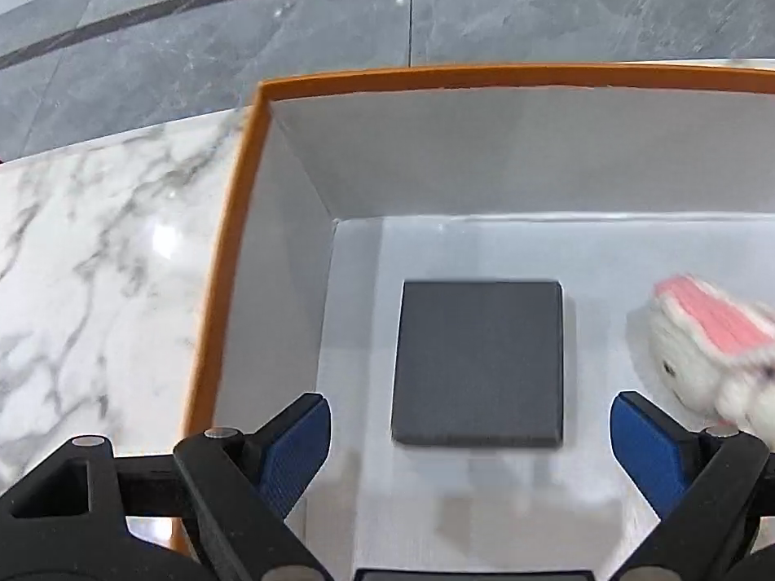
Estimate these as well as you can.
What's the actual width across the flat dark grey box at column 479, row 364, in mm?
Side to side, the width of the flat dark grey box at column 479, row 364 is about 72 millimetres.
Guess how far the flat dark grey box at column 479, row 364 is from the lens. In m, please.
The flat dark grey box at column 479, row 364 is at a depth of 0.256 metres.
